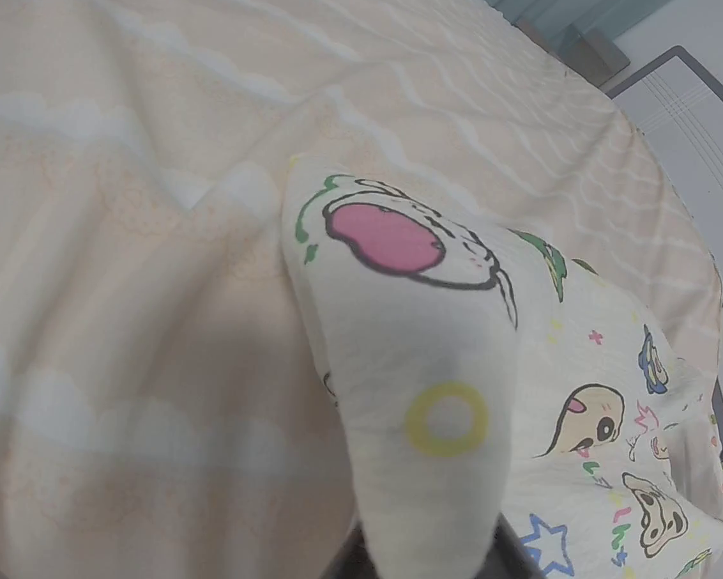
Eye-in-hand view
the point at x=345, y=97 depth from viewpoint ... 17.3 cm.
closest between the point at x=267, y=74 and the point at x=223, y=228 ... The point at x=223, y=228.
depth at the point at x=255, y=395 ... 9.3 cm.
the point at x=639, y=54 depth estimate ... 84.4 cm.
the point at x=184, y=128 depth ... 11.6 cm.
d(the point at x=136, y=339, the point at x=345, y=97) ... 15.8 cm.
